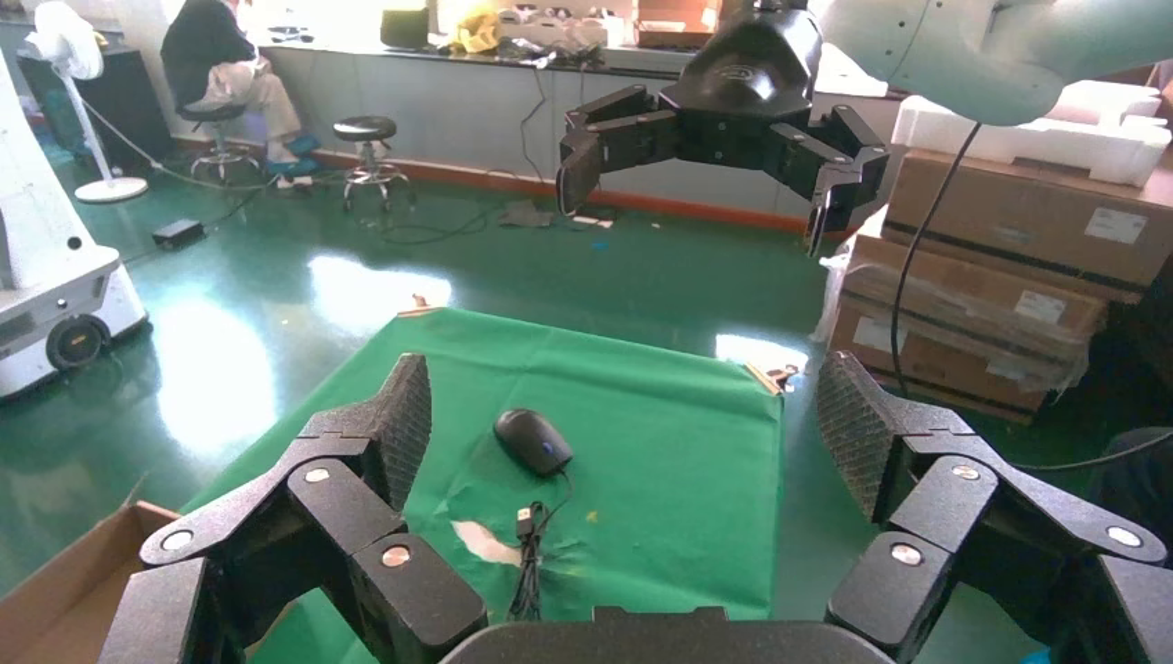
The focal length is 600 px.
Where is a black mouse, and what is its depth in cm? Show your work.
Position in the image: (533, 440)
Opposite edges: (502, 412), (561, 471)
Size in pixels = √((561 - 502)² + (471 - 412)²) = 83 px
Physical size ≈ 9.6 cm
Depth = focal length × physical size / size in pixels = 600 × 9.6 / 83 = 69.4 cm
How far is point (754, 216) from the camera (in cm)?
284.1
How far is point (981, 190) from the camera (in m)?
1.46
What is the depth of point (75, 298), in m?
1.68
